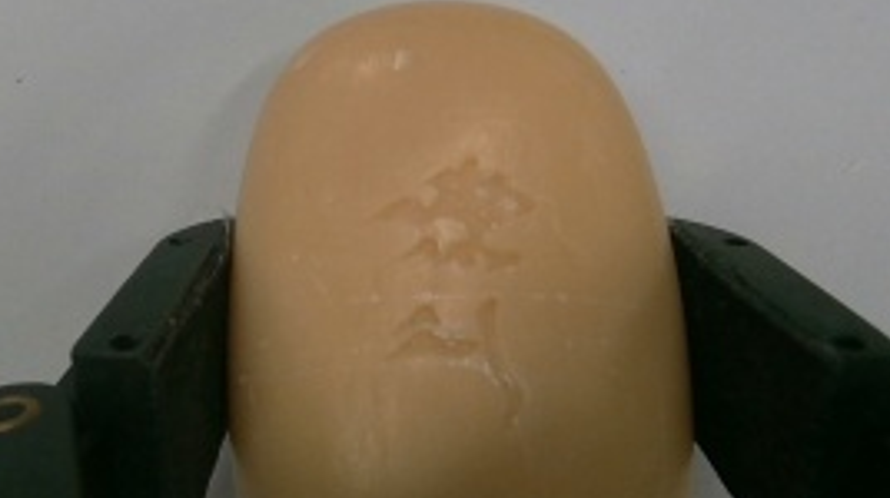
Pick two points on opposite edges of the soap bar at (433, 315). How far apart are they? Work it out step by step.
Real size ≈ 5.1 cm
Edges: (234, 315), (679, 315)
Size in the image = 679 - 234 = 445 px
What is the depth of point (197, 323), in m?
0.08
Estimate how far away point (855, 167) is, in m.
0.12
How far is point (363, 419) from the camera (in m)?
0.07
